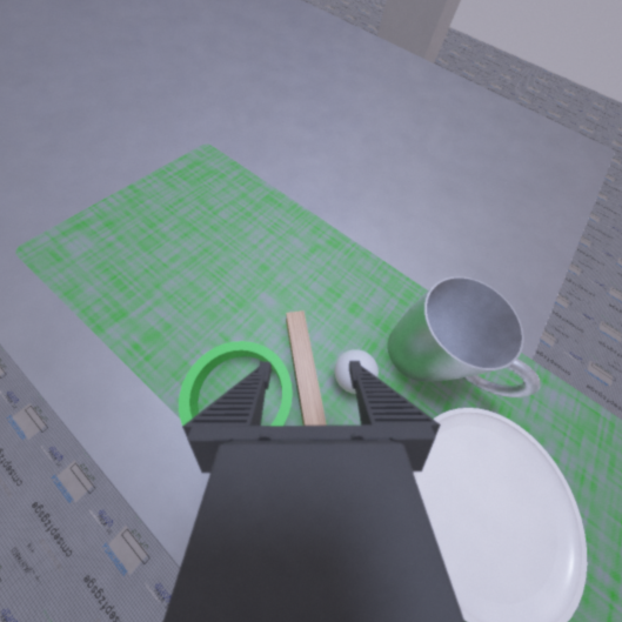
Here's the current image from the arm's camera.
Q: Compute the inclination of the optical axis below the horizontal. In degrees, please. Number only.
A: 65
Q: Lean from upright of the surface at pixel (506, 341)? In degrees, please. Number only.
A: 0
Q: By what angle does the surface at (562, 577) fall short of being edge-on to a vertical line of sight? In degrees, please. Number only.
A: 63
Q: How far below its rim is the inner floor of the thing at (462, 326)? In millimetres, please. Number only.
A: 84
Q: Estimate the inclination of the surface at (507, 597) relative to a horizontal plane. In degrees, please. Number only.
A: 1
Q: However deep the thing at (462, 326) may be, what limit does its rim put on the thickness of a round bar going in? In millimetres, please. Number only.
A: 74
